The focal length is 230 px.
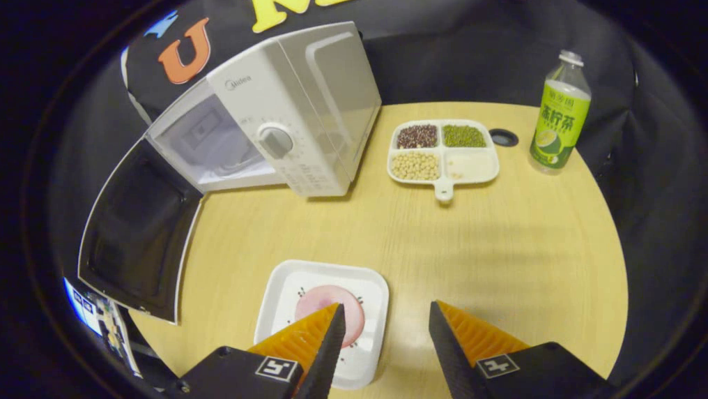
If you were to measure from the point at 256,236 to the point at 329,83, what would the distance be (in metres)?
0.285

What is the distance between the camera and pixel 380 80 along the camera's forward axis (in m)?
0.525

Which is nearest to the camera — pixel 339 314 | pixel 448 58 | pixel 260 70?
pixel 339 314

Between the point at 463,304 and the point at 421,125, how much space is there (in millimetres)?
343

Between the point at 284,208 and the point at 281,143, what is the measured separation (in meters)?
0.158

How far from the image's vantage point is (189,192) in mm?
444

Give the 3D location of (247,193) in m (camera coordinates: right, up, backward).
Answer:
(-0.221, 0.018, -0.431)

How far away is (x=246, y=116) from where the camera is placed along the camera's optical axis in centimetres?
21.0

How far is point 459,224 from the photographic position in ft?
0.805

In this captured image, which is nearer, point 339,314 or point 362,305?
point 339,314

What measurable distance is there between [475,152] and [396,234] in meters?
0.189

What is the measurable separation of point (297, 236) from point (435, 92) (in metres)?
0.540

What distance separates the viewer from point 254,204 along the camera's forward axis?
400 mm

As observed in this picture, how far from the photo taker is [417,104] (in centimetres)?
45.0

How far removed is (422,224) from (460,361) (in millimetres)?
207

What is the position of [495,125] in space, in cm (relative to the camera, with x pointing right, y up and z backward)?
(25.9, 16.8, -34.4)

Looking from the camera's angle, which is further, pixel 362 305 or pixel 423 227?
pixel 423 227

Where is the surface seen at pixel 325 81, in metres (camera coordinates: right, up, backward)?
(-0.039, 0.166, -0.241)

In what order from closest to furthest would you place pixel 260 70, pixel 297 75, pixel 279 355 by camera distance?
1. pixel 279 355
2. pixel 260 70
3. pixel 297 75

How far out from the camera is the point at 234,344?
0.231 metres

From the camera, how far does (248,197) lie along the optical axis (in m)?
0.423

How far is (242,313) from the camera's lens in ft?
0.858

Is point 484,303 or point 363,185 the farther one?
point 363,185
